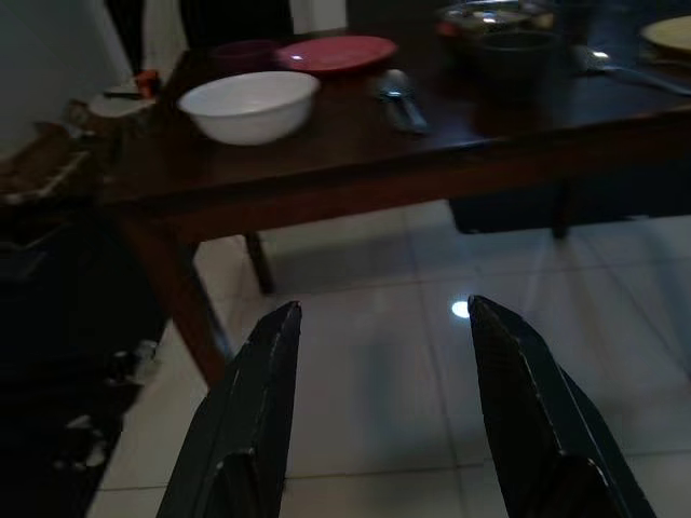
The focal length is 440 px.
(1) I want to know how far the surface at (183,210) is from the camera.
Solution: 463 mm.
(2) I want to know how far the dark wooden table @ (357,162) is from the camera.
Solution: 460 mm.
(3) I want to know how far the round yellow plate @ (669,31) is from the camera.
Solution: 649 mm.
